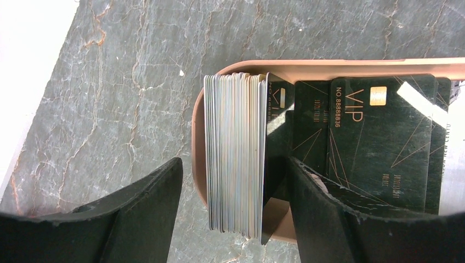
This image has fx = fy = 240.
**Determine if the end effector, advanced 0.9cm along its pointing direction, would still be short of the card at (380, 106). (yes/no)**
yes

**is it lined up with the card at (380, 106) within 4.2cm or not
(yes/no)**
no

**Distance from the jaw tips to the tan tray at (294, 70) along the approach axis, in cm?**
3.3cm

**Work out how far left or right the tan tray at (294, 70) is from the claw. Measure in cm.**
3.6cm right

